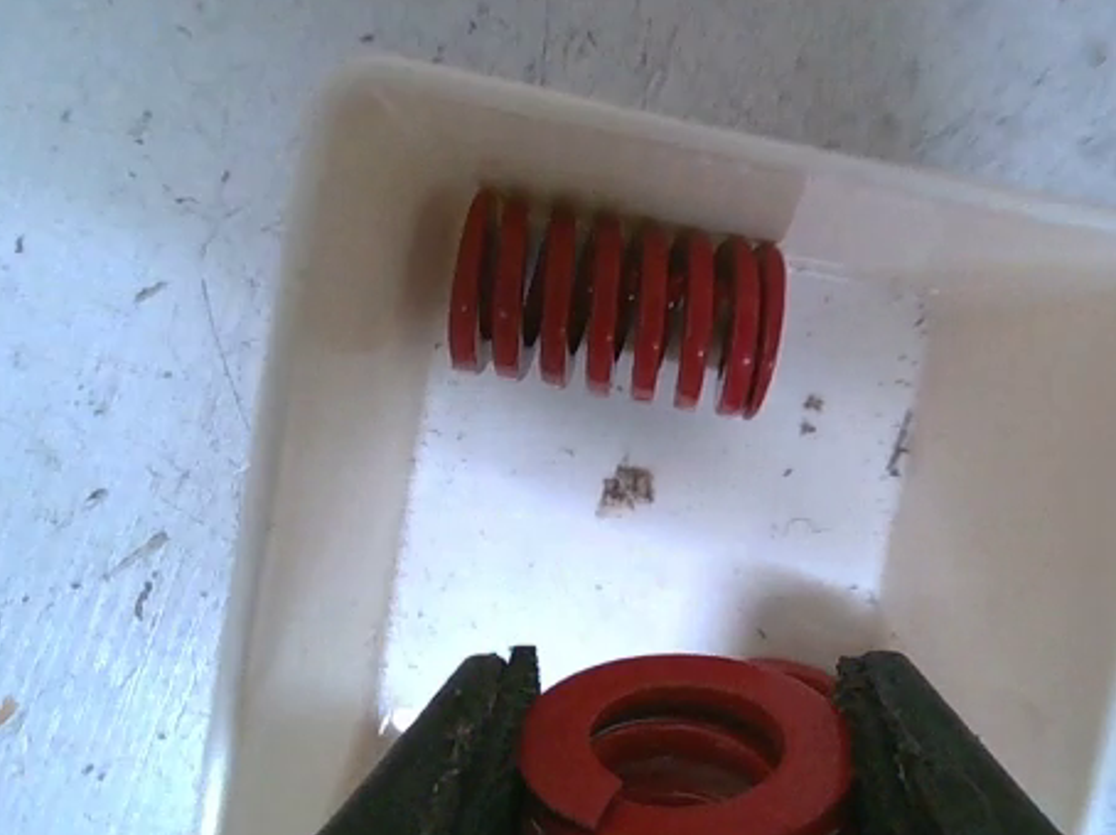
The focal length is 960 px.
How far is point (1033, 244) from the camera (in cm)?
12.6
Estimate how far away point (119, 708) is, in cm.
17.6
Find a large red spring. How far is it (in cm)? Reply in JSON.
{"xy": [687, 774], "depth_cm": 9.2}
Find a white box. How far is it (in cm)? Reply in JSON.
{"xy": [1043, 460], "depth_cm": 14.0}
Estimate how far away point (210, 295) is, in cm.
17.2
